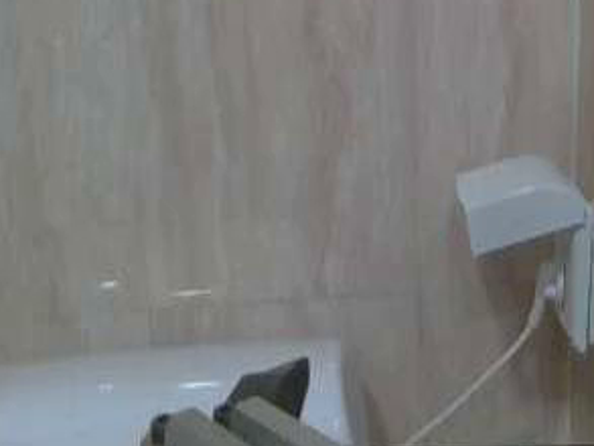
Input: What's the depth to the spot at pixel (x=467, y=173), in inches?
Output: 26.1 inches.
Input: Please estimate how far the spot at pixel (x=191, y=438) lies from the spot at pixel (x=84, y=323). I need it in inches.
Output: 26.1 inches.
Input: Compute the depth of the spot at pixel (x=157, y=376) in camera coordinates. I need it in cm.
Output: 66.1 centimetres.
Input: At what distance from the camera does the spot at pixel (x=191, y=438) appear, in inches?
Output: 6.4 inches.
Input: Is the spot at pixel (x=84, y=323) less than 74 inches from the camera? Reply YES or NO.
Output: YES.
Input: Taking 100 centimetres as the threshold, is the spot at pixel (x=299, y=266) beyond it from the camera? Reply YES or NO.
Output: NO.
